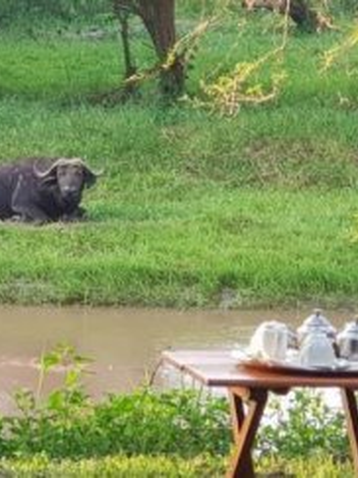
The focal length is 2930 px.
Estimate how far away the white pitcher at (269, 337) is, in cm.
751.9
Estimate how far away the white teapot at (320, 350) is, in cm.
743.6
